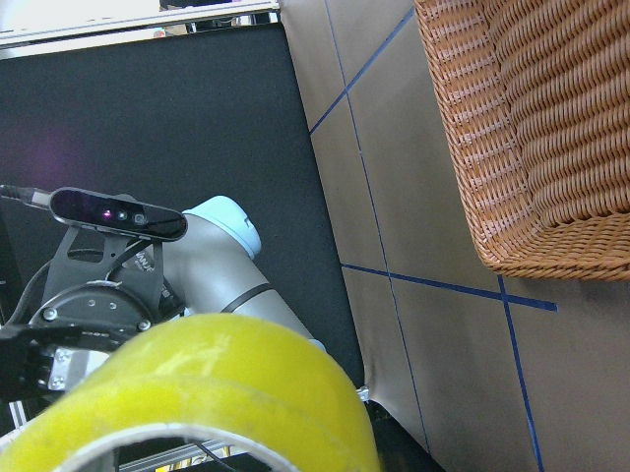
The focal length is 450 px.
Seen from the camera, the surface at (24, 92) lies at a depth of 1.22 m.
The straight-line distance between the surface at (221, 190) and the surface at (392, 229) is 0.61 m.
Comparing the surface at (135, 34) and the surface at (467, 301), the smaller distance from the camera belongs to the surface at (467, 301).
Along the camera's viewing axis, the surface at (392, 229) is 0.89 m out.
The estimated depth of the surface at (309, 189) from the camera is 1.36 m.
